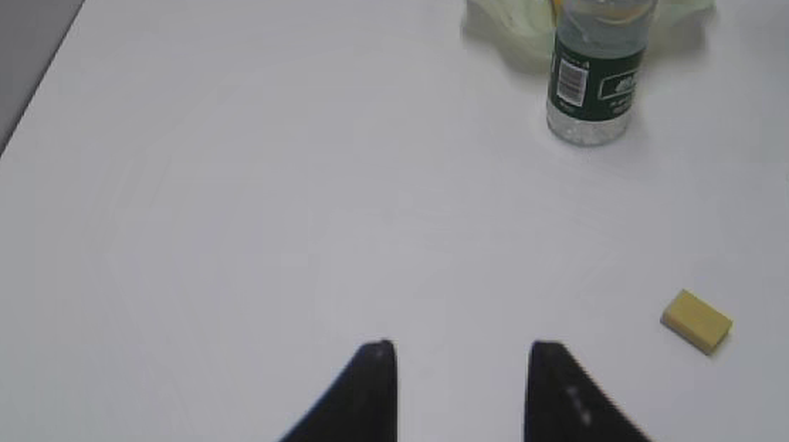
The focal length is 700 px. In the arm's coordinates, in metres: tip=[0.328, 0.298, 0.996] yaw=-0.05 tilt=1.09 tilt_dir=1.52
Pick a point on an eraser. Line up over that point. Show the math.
Eraser: at (698, 320)
Where the gripper would land: below the image
Offset right in the image ≈ 0.136 m
Offset up in the image ≈ 0.155 m
Image right, in the arm's axes = (cos(yaw), sin(yaw)) = (cos(-0.05), sin(-0.05)) = (0.999, -0.050)
Image up, in the arm's axes = (-sin(yaw), cos(yaw)) = (0.050, 0.999)
Move = offset right * image right + offset up * image up = 0.136 * (0.999, -0.050) + 0.155 * (0.050, 0.999) = (0.144, 0.148) m
New position = tip + move = (0.328, 0.298) + (0.144, 0.148) = (0.472, 0.446) m
Length of the move = sqrt(0.144^2 + 0.148^2) = 0.206 m
Already lined up (within 0.02 m)? 0.206 >= 0.02, so no
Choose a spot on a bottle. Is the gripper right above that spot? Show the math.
Bottle: at (600, 48)
Where the gripper would land: below the image
Offset right in the image ≈ 0.092 m
Offset up in the image ≈ 0.303 m
Image right, in the arm's axes = (cos(yaw), sin(yaw)) = (cos(-0.05), sin(-0.05)) = (0.999, -0.050)
Image up, in the arm's axes = (-sin(yaw), cos(yaw)) = (0.050, 0.999)
Move = offset right * image right + offset up * image up = 0.092 * (0.999, -0.050) + 0.303 * (0.050, 0.999) = (0.107, 0.298) m
New position = tip + move = (0.328, 0.298) + (0.107, 0.298) = (0.435, 0.596) m
Length of the move = sqrt(0.107^2 + 0.298^2) = 0.317 m
Lined up (within 0.02 m)? 0.317 >= 0.02, so no
